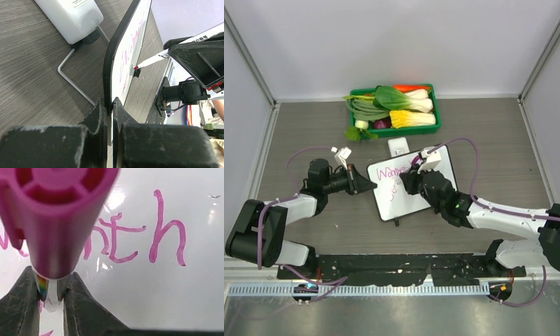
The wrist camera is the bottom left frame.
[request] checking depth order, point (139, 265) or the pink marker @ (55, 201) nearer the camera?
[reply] the pink marker @ (55, 201)
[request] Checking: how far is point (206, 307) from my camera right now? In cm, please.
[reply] about 18.0 cm
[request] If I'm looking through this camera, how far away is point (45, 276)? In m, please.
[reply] about 0.090 m
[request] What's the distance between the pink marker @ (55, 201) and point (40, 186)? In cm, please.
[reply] about 0.3 cm
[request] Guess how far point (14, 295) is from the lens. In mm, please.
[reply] about 104 mm
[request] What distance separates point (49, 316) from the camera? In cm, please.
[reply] about 20.4 cm
